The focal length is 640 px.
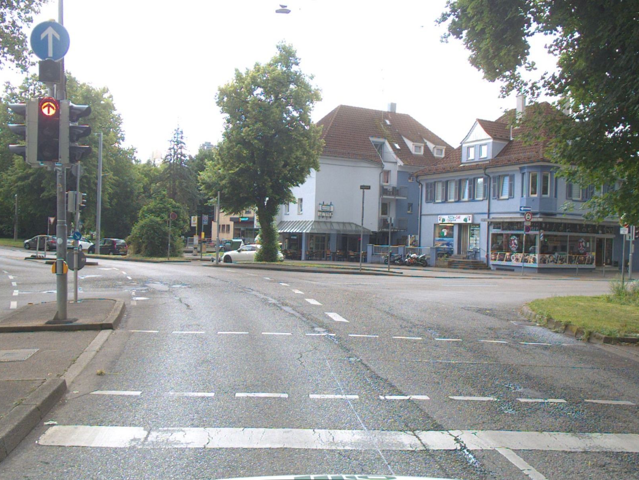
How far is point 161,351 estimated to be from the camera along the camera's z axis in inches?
337

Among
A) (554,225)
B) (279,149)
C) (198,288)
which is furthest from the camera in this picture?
(554,225)

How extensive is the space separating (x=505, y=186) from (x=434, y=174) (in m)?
7.29

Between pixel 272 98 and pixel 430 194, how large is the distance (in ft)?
72.6

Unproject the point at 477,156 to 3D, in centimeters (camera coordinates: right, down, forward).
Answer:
(1212, -608, 4962)

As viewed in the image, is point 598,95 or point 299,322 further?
point 598,95

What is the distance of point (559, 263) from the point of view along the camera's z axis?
146 feet

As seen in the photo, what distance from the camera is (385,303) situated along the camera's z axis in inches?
645

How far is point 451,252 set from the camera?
5150 cm

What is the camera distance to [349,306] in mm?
14988

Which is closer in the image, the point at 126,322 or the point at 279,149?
the point at 126,322

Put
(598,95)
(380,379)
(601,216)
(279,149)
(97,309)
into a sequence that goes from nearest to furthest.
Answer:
(380,379) < (97,309) < (601,216) < (598,95) < (279,149)

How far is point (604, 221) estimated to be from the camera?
52.6ft

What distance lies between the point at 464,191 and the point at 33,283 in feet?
123

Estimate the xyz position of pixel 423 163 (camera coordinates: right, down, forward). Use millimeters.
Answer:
(9859, -6995, 61543)

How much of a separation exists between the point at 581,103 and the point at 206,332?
12678 mm

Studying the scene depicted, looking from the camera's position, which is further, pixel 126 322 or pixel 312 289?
pixel 312 289

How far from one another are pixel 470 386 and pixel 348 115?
57684 millimetres

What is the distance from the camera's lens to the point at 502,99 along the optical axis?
1869cm

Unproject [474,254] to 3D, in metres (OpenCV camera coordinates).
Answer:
(11.78, 1.02, 49.26)

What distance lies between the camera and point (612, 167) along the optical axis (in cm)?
1702

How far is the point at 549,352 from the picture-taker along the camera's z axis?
9.57 meters

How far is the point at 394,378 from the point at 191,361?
2.47 metres
